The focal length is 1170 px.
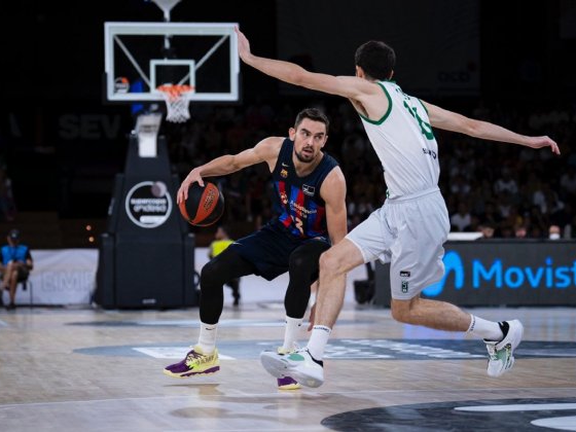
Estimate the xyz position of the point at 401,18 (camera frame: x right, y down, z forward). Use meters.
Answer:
(2.67, -4.65, 27.37)

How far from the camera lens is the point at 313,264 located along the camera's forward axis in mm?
7952

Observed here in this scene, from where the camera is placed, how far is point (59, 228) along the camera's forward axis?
24293mm

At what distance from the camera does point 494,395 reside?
23.1 ft

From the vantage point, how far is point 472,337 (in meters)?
12.0

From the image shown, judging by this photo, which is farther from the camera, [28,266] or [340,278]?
[28,266]

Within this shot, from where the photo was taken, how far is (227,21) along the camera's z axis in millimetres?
27326

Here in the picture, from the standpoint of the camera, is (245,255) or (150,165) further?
(150,165)

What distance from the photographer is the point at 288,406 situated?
6.63 meters

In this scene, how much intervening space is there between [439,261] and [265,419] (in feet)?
5.76

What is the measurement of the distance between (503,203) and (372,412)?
18373 mm

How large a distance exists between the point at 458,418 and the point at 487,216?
17.8 meters

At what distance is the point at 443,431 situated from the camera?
5.60 meters

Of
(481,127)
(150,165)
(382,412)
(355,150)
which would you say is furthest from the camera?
(355,150)

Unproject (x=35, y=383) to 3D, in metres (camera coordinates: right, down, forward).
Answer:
(-1.73, 1.15, 8.02)

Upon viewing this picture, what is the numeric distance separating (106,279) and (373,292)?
483 cm

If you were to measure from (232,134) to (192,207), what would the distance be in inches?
721

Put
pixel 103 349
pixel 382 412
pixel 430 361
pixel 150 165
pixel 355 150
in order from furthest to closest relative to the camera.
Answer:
1. pixel 355 150
2. pixel 150 165
3. pixel 103 349
4. pixel 430 361
5. pixel 382 412

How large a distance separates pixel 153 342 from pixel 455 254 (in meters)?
8.96

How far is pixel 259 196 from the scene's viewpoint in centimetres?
2462

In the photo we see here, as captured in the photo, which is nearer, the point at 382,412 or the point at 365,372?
the point at 382,412

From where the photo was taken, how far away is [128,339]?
12257mm

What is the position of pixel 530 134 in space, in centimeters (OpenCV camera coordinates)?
(586, -198, 2817)
